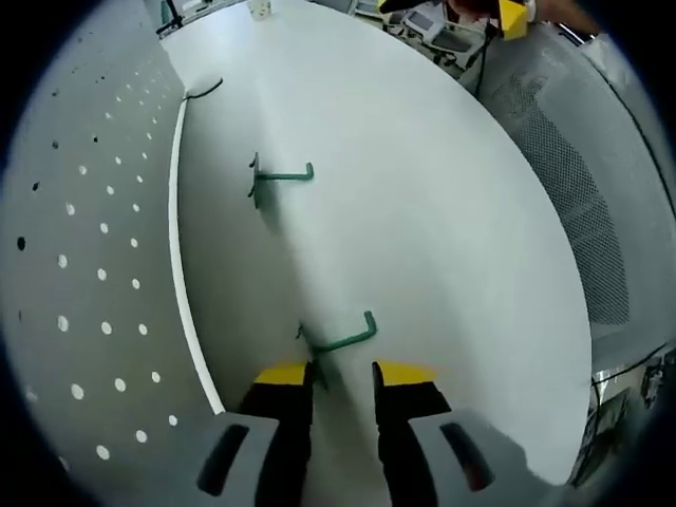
distant one of the spot at pixel 286,117, the spot at pixel 295,293 = spot at pixel 286,117
the spot at pixel 520,311 depth (cm) = 13.0
the spot at pixel 369,314 depth (from camera) (cm) = 13.1
the spot at pixel 440,113 distance from viewpoint (cm) = 17.8
camera distance the spot at pixel 316,220 minus the spot at pixel 412,380 (cm) = 6.4
